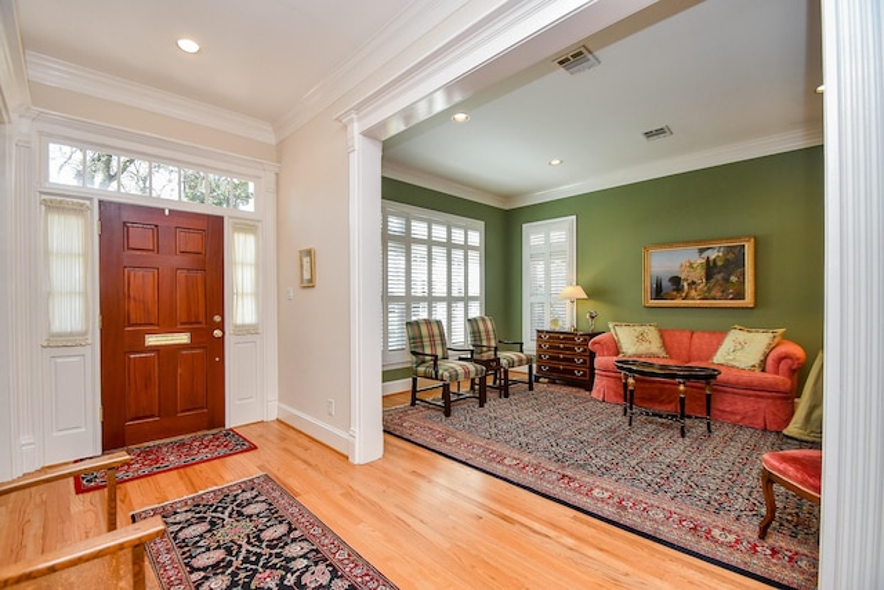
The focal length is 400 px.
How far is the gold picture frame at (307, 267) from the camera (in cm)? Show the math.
Endpoints: (306, 248), (307, 288)
True size ≈ 36.8 cm
Size in pixels = √((307 − 306)² + (288 − 248)²) = 40 px
Distance from the camera = focal length × true size / size in pixels = 400 × 36.8 / 40 = 368.0 cm
